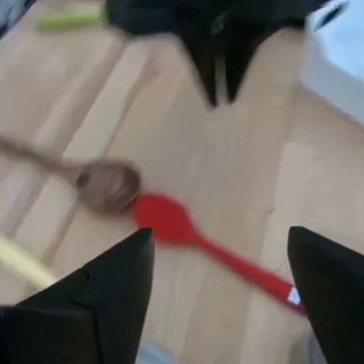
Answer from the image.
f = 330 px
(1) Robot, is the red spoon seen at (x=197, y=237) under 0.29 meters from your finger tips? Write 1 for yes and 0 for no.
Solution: 1
